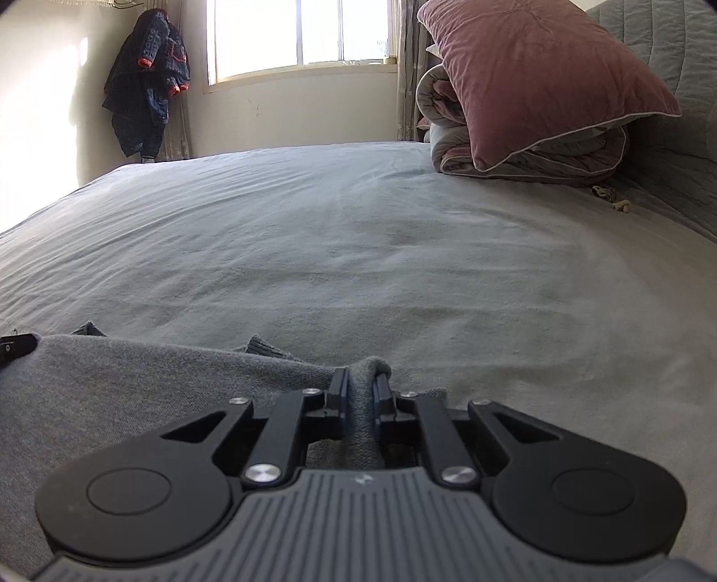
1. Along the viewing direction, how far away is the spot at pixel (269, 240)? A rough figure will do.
approx. 0.35 m
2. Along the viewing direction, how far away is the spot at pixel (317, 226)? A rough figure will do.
approx. 0.39 m
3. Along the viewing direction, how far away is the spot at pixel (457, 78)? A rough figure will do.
approx. 0.51 m
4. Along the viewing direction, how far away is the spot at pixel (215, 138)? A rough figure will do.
approx. 2.10 m
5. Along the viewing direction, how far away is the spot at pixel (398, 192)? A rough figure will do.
approx. 0.49 m
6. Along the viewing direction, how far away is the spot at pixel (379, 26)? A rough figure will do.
approx. 1.76 m
